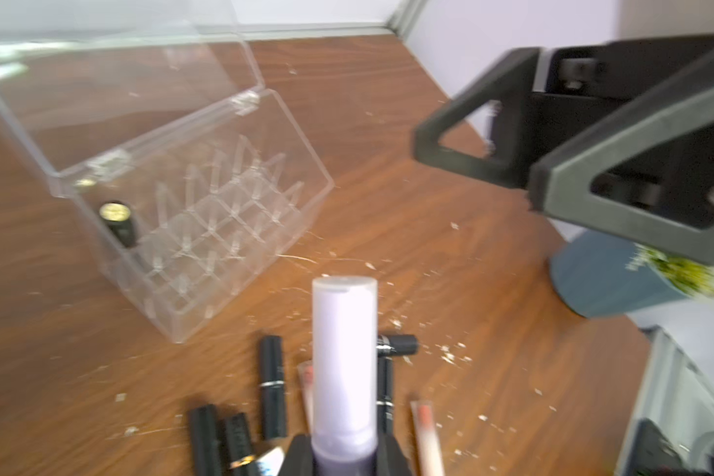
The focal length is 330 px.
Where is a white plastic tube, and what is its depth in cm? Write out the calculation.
Location: (345, 438)
Endpoints: (313, 399), (374, 399)
Size in the image = 374 − 313 = 61 px
Physical size ≈ 1.5 cm
Distance = focal length × physical size ÷ size in the image = 330 × 1.5 ÷ 61 = 8.1 cm
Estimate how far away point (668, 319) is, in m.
0.539
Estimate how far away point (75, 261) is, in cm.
26.8
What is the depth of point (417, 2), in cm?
63.3
